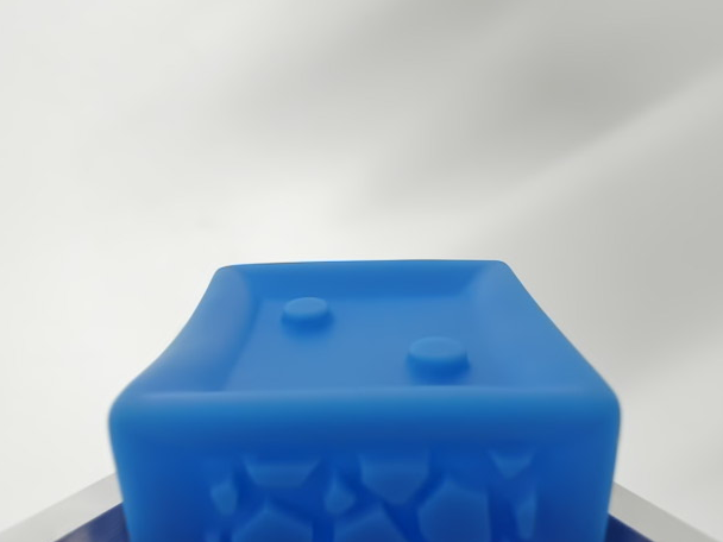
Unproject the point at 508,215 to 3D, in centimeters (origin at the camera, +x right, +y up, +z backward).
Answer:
(6.8, 2.6, -27.9)

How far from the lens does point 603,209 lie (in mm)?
277

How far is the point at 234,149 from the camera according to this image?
275 millimetres

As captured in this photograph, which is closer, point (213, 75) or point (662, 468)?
point (213, 75)

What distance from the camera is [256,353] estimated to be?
8.1 cm

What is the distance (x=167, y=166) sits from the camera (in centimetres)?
27.9

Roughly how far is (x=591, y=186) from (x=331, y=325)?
0.219 meters

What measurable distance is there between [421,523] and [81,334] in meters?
0.277

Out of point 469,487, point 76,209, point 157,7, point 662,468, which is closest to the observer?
point 469,487

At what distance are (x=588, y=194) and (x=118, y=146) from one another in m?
0.215

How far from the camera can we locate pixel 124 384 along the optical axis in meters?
0.314

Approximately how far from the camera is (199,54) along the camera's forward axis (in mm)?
264

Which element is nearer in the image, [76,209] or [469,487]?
[469,487]

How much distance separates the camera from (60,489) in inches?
13.18

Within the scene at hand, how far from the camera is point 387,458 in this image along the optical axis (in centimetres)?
6.8

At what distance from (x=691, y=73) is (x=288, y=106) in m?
0.175

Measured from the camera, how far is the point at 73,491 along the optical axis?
1.097ft

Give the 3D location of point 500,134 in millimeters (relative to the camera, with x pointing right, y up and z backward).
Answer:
(62, 61, -269)

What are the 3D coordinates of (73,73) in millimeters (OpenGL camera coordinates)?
(-126, 87, -268)

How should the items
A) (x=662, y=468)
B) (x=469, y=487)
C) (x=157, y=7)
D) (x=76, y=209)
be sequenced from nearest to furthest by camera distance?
(x=469, y=487) → (x=157, y=7) → (x=76, y=209) → (x=662, y=468)

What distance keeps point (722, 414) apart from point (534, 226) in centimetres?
14.2

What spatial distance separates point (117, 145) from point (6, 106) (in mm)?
50

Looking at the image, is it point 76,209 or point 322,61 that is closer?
point 322,61
